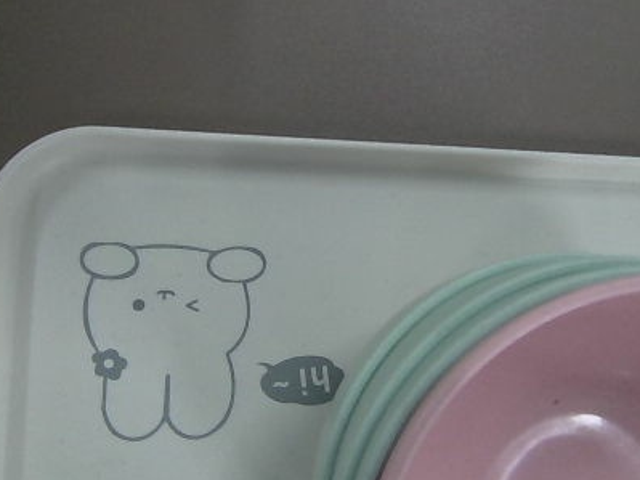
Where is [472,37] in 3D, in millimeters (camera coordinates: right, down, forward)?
(54, -72, 264)

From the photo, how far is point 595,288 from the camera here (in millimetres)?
184

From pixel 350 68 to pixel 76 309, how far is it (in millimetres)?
122

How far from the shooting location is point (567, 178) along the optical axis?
26.4 centimetres

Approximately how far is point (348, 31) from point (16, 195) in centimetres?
12.3

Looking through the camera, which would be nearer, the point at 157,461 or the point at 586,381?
the point at 586,381

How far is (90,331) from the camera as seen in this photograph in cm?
23.9

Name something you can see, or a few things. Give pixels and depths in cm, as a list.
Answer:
- pink bowl [600,459]: 22.7 cm

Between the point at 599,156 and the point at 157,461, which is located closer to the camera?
the point at 157,461

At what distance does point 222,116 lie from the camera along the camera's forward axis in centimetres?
25.0

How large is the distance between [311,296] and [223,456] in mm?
59

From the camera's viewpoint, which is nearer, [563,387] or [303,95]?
[563,387]

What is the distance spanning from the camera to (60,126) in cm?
24.2

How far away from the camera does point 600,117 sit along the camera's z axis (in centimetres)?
27.0

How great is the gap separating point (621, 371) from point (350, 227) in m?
0.094

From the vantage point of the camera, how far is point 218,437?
24.4cm

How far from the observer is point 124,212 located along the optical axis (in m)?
0.242

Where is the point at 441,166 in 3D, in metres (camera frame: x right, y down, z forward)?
(0.042, -0.025, 0.256)
